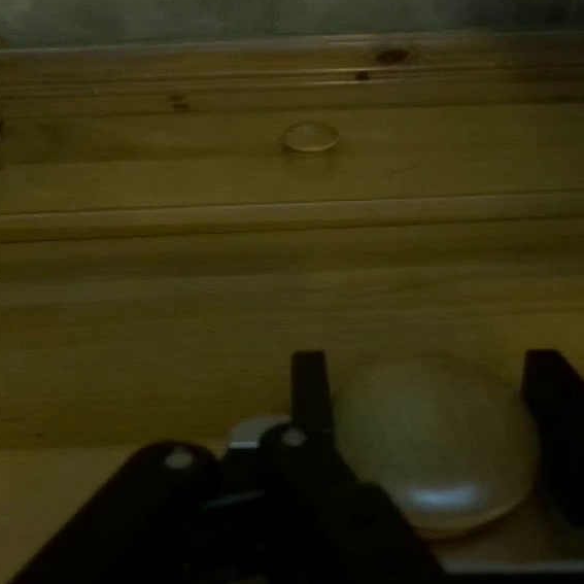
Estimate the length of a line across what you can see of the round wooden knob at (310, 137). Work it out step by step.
True size ≈ 4.5 cm
Edge pixels: (281, 137), (337, 137)
Size in pixels = 337 − 281 = 56 px
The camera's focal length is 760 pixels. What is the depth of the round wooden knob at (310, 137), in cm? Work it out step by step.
Depth = focal length × true size ÷ size in pixels = 760 × 4.5 ÷ 56 = 61.1 cm
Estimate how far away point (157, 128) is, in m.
0.63
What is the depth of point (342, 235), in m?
0.52
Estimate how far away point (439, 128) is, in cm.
63.1
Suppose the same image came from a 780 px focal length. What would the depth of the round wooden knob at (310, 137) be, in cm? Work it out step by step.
Depth = focal length × true size ÷ size in pixels = 780 × 4.5 ÷ 56 = 62.7 cm
